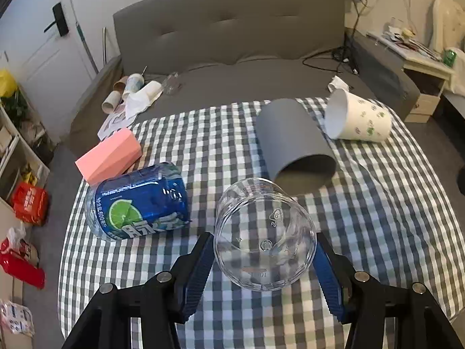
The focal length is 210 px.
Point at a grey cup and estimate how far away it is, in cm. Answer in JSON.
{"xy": [292, 142], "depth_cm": 19.1}
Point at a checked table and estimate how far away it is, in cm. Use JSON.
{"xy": [387, 222], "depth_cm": 20.3}
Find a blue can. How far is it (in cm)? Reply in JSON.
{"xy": [138, 201], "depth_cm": 16.7}
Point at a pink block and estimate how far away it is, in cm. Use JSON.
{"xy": [107, 155], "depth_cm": 22.1}
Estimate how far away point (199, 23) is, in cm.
70.8
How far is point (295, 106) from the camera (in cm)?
22.6
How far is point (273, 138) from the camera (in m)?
0.206
